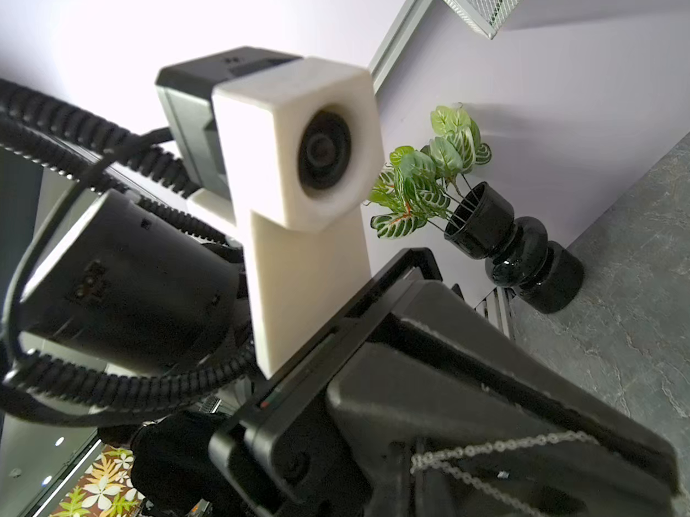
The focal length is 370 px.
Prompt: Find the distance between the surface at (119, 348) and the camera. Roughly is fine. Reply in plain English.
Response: Looking through the camera, the surface at (119, 348) is about 156 mm away.

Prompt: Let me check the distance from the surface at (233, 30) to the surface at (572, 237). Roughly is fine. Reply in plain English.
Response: In the real scene, the surface at (233, 30) and the surface at (572, 237) are separated by 608 mm, point to point.

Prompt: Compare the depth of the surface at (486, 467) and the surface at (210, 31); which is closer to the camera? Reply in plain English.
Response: Of the surface at (210, 31) and the surface at (486, 467), the one nearer the lens is the surface at (486, 467).

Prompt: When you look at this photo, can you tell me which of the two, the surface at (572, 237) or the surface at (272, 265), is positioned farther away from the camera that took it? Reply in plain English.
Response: Comparing the surface at (272, 265) and the surface at (572, 237), the more distant object is the surface at (572, 237).

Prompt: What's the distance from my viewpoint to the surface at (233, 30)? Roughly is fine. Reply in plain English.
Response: Looking through the camera, the surface at (233, 30) is about 579 mm away.

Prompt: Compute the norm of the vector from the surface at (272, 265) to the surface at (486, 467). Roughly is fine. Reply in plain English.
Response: The distance separating the surface at (272, 265) and the surface at (486, 467) is roughly 73 mm.

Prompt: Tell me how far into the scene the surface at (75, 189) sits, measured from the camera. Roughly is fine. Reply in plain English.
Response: From the lens, the surface at (75, 189) is about 122 mm away.

